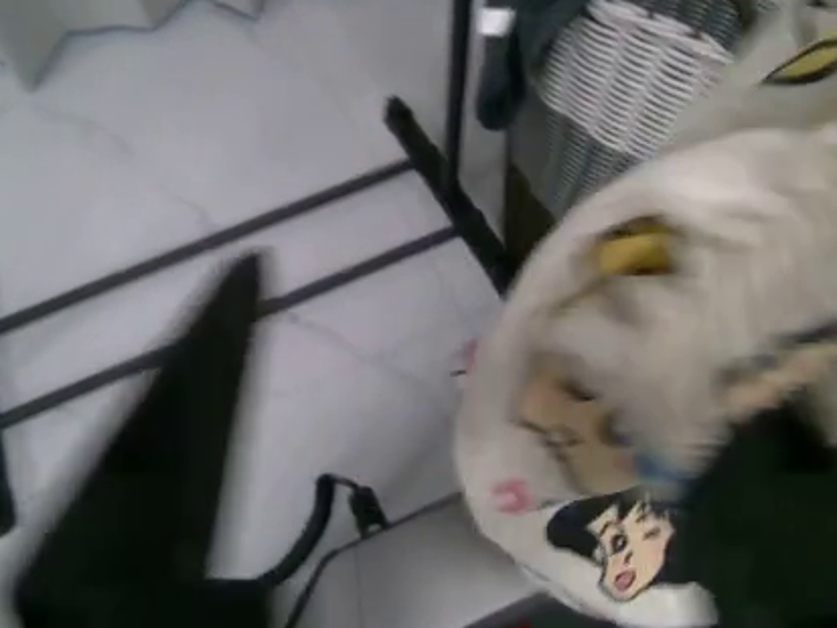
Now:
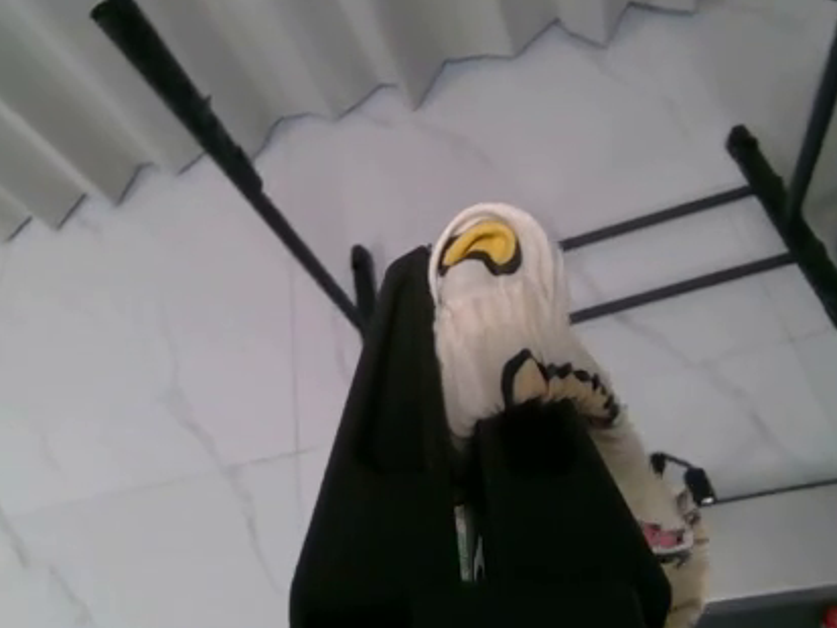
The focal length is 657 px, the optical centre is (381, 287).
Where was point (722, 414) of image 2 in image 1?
[402, 409]
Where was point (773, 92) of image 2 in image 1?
[424, 65]
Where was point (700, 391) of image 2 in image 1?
[377, 388]
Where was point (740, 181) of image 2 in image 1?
[400, 154]
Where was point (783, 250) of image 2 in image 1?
[446, 223]
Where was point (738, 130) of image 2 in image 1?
[394, 102]
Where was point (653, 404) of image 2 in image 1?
[329, 408]
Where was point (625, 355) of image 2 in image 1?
[295, 359]
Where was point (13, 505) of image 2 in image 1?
out of view
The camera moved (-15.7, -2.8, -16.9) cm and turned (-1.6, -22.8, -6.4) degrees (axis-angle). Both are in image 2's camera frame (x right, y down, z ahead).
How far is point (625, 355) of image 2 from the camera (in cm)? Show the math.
In image 1: (295, 359)
Lens distortion: small
With the camera's turn undone = (295, 359) rotated by (1.6, 22.8, 6.4) degrees = (554, 347)
Shift in x = 554 - 625 = -71 px
Pixels from centre = 554 - 381 = 173 px
Depth = (focal length · move right - pixels from centre · move ahead) / shift = (657 · (-15.7) - 173 · (-16.9)) / (-71) = (-10314.9 - (-2923.7)) / (-71) = -7391.2 / (-71) = 104.1 cm
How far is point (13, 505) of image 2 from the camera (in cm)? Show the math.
In image 1: out of view, so can't triangulate
Depth by eye ≈ 124.5 cm
